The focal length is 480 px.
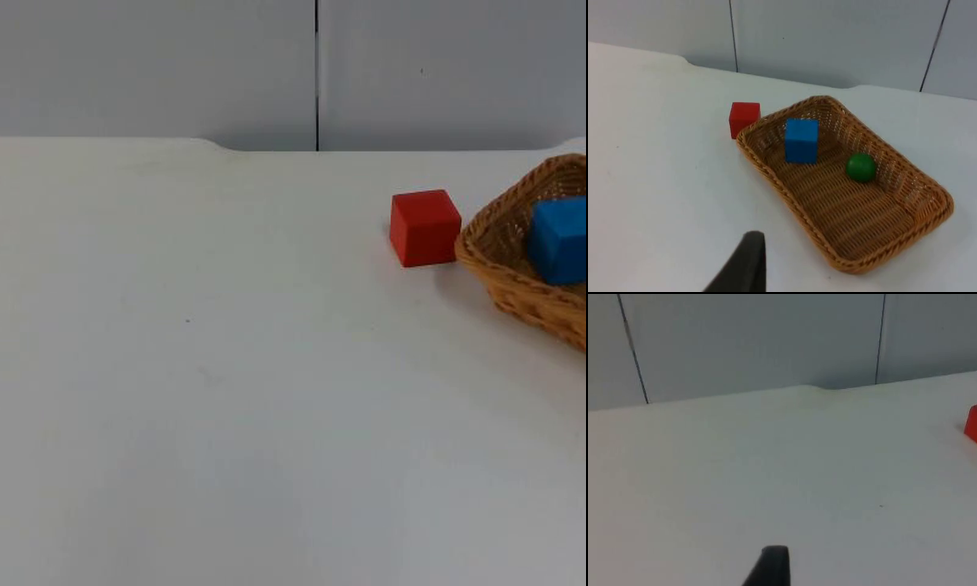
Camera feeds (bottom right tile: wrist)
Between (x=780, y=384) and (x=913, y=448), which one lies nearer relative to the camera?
(x=913, y=448)

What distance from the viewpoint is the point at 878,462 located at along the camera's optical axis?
0.679 m

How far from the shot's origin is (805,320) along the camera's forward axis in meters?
0.768

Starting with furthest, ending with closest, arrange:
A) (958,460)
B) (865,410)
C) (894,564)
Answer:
(865,410) → (958,460) → (894,564)

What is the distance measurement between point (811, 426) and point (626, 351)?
0.980ft

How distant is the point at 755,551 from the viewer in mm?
566

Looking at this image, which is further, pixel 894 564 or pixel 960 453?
pixel 960 453

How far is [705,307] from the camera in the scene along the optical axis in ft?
2.367

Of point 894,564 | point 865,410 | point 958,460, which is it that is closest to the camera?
point 894,564

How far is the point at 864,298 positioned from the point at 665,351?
1.051 feet

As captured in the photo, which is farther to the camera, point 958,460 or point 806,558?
point 958,460

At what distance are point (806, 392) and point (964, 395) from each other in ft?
0.868

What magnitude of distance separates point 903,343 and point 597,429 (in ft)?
1.699

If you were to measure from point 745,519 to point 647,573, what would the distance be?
0.127 m

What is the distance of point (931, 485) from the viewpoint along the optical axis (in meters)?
0.640

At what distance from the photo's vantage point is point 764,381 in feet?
2.707

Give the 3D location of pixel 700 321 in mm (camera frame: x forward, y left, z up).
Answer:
(734, 122, 177)

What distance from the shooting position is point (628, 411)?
2.598 feet

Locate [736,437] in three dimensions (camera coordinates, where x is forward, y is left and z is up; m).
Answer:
(0.733, 0.068, 0.005)

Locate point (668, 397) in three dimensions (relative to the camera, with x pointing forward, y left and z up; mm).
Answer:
(807, 186, 70)

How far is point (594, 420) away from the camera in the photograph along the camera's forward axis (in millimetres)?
775

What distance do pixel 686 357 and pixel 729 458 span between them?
0.614 feet

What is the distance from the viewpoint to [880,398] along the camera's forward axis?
80.6 centimetres
